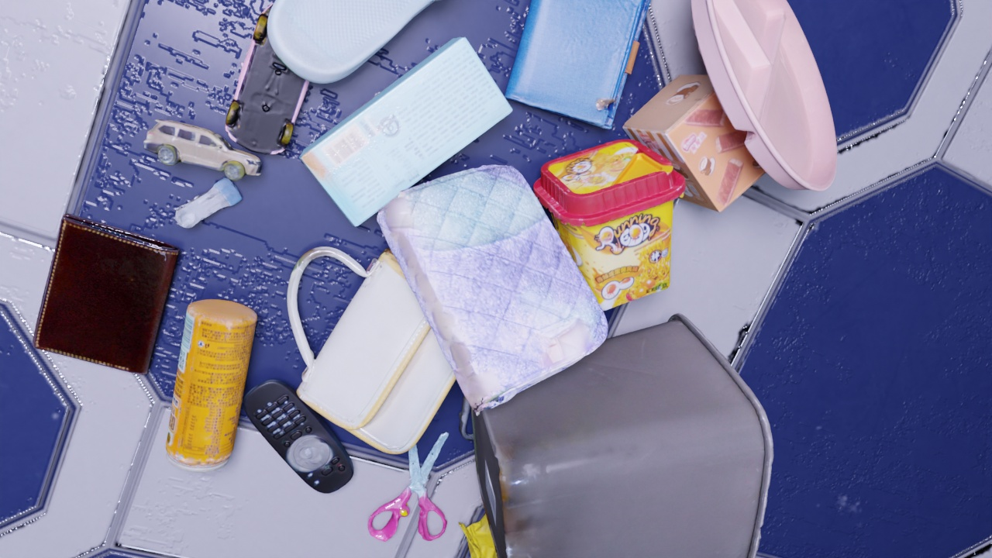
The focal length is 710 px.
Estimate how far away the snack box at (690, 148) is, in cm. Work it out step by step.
Opposite edges: (656, 94), (743, 192)
Real size: about 12.1 cm
Size in pixels = sqrt((743 - 656)^2 + (192 - 94)^2) = 131 px
Distance from the camera = focal length * real size / size in pixels = 710 * 12.1 / 131 = 65.6 cm
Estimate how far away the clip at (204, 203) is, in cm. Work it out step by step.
Opposite edges: (177, 223), (236, 187)
Real size: about 6.0 cm
Size in pixels = sqrt((236 - 177)^2 + (223 - 187)^2) = 69 px
Distance from the camera = focal length * real size / size in pixels = 710 * 6.0 / 69 = 61.7 cm
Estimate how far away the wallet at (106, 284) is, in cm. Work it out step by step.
Opposite edges: (121, 230), (87, 360)
Real size: about 11.6 cm
Size in pixels = sqrt((121 - 87)^2 + (360 - 230)^2) = 134 px
Distance from the camera = focal length * real size / size in pixels = 710 * 11.6 / 134 = 61.5 cm
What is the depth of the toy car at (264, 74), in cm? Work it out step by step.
Opposite edges: (270, 8), (228, 136)
Real size: about 11.0 cm
Size in pixels = sqrt((270 - 228)^2 + (136 - 8)^2) = 135 px
Distance from the camera = focal length * real size / size in pixels = 710 * 11.0 / 135 = 57.9 cm
